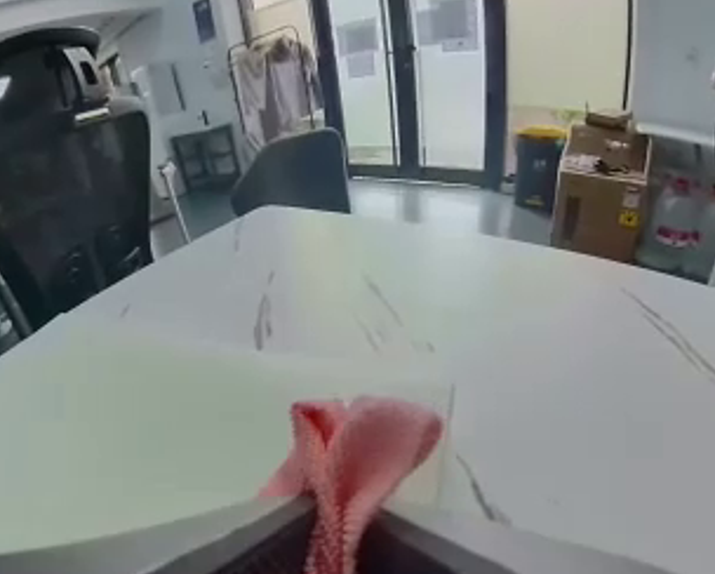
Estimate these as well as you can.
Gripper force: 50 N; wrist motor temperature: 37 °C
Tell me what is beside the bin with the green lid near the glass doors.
The lid is yellow; a cardboard box.
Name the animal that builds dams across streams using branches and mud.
The beaver builds dams across streams using branches and mud.
Quick sanity check: the spot at pixel (x=116, y=438) more than 9.5 cm out from the camera? Format: JSON
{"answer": true}
Would you say the spot at (x=158, y=236) lies more than 630 cm from where the camera is? Format: JSON
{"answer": false}
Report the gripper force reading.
The gripper force is 50 N.
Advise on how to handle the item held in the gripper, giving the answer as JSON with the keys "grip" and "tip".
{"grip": "firm pinch on a gathered fold", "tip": "lift it clear of the table before moving so it doesn't drag or snag"}
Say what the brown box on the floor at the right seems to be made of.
It seems to be made of cardboard.
